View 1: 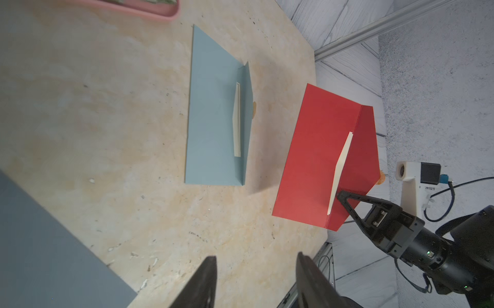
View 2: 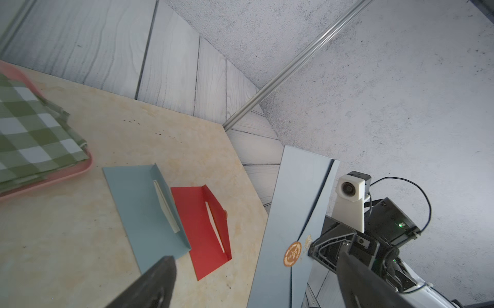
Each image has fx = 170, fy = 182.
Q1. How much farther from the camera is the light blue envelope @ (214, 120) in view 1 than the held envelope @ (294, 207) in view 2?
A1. 97 mm

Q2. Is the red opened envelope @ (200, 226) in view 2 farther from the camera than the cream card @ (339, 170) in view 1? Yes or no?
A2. yes

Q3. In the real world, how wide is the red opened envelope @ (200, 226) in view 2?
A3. approx. 111 mm

